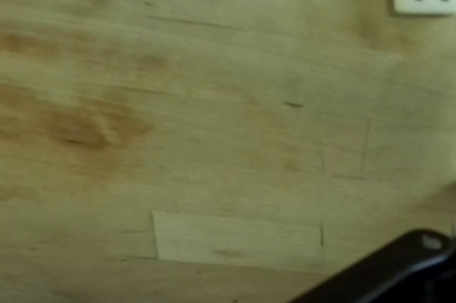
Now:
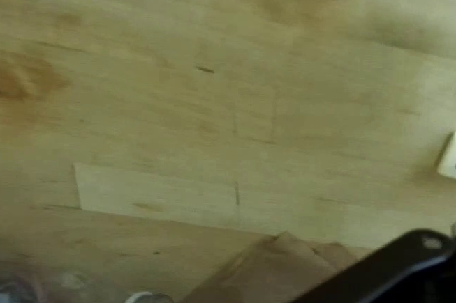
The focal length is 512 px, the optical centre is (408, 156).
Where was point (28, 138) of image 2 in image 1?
[106, 189]
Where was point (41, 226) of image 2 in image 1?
[117, 279]
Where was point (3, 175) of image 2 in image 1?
[80, 228]
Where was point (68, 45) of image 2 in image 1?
[151, 88]
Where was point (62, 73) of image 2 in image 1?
[144, 118]
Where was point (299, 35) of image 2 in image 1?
[396, 62]
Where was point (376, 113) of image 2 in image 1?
out of view
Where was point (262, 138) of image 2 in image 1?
[351, 175]
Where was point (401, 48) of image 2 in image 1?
out of view
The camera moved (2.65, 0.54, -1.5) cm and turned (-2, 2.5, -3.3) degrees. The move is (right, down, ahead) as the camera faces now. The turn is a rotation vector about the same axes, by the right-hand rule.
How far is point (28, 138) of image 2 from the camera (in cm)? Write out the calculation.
Same point in image 1: (106, 189)
Lens distortion: small
Corrected for the turn = (106, 189) rotated by (2, -2.5, 3.3) degrees = (74, 153)
Shift in x = 74 - 28 = 46 px
Pixels from centre = 74 - 408 = -334 px
Depth = (focal length * move right - pixels from centre * move ahead) / shift = (512 * 2.65 - (-334) * (-1.5)) / 46 = (1356.8 - 501) / 46 = 855.8 / 46 = 18.6 cm
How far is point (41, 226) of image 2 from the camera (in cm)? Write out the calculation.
Same point in image 1: (117, 279)
Lens distortion: small
Corrected for the turn = (117, 279) rotated by (2, -2.5, 3.3) degrees = (83, 245)
Shift in x = 83 - 41 = 42 px
Pixels from centre = 83 - 408 = -325 px
Depth = (focal length * move right - pixels from centre * move ahead) / shift = (512 * 2.65 - (-325) * (-1.5)) / 42 = (1356.8 - 487.5) / 42 = 869.3 / 42 = 20.7 cm
